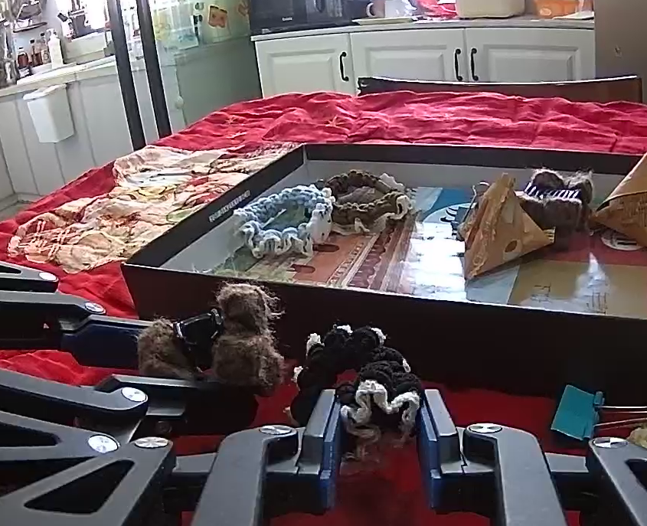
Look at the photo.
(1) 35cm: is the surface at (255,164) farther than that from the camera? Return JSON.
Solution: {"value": true}
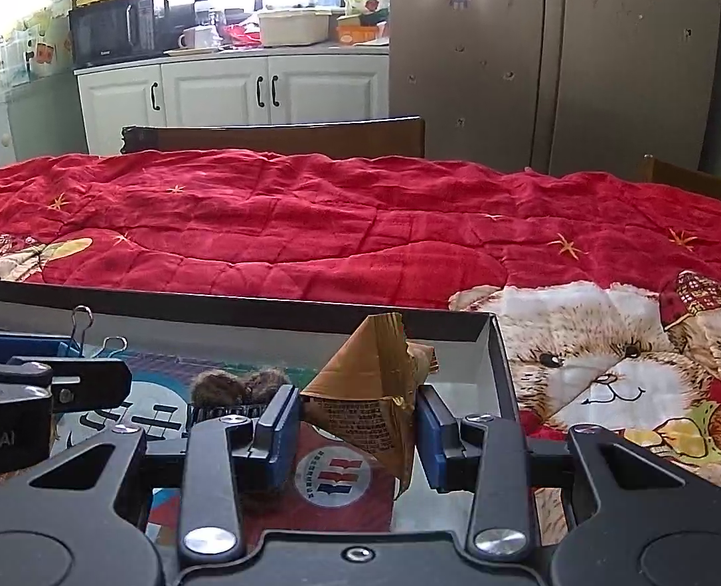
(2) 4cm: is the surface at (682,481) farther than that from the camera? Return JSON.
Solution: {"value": true}
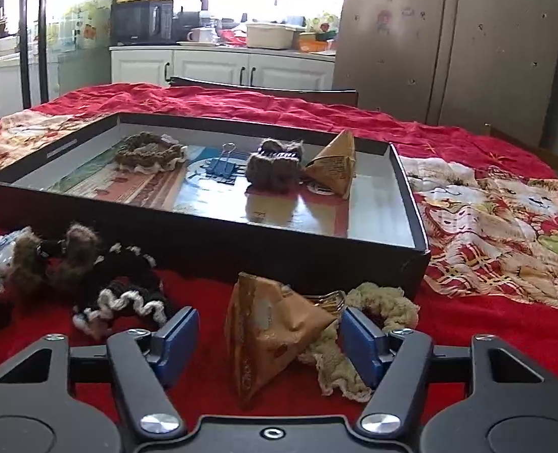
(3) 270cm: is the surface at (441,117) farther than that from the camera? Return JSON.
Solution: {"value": false}
